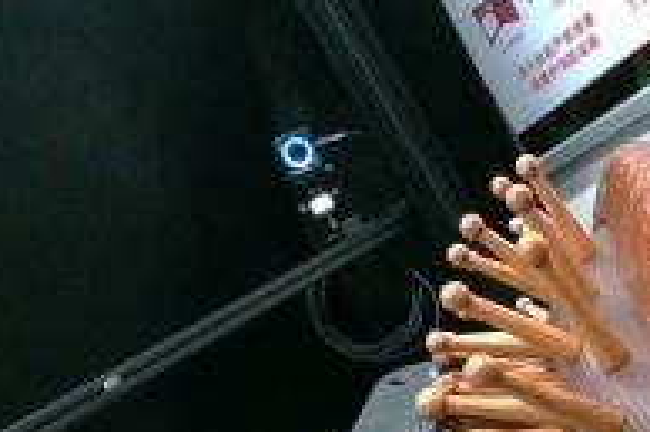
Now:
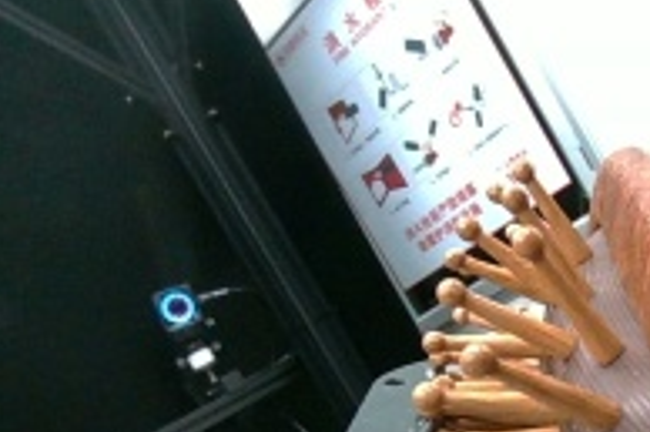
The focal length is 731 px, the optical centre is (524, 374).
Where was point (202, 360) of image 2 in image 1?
[322, 205]
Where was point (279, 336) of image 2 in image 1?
[395, 181]
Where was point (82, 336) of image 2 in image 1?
[212, 181]
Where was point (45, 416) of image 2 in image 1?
[186, 258]
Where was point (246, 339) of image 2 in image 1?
[363, 185]
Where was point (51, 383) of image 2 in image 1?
[189, 226]
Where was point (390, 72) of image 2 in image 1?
out of view
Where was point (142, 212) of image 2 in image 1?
[258, 54]
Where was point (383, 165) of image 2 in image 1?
out of view
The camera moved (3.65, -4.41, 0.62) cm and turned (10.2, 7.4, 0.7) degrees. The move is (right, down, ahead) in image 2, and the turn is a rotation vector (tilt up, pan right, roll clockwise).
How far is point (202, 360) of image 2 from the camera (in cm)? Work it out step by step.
Same point in image 1: (322, 205)
Lens distortion: small
Corrected for the turn = (322, 205) rotated by (-10.2, -7.4, -0.7) degrees = (221, 337)
Disparity in y = 337 - 360 = -23 px
Pixels from centre = 337 - 374 = -37 px
Depth = (focal length * move down - pixels from centre * move ahead) / disparity = (731 * (-4.41) - (-37) * 0.62) / (-23) = (-3223.71 - (-22.94)) / (-23) = -3200.77 / (-23) = 139.2 cm
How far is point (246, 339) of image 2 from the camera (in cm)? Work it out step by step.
Same point in image 1: (363, 185)
Lens distortion: small
Corrected for the turn = (363, 185) rotated by (-10.2, -7.4, -0.7) degrees = (265, 317)
Disparity in y = 317 - 339 = -22 px
Pixels from centre = 317 - 374 = -57 px
Depth = (focal length * move down - pixels from centre * move ahead) / disparity = (731 * (-4.41) - (-57) * 0.62) / (-22) = (-3223.71 - (-35.34)) / (-22) = -3188.37 / (-22) = 144.9 cm
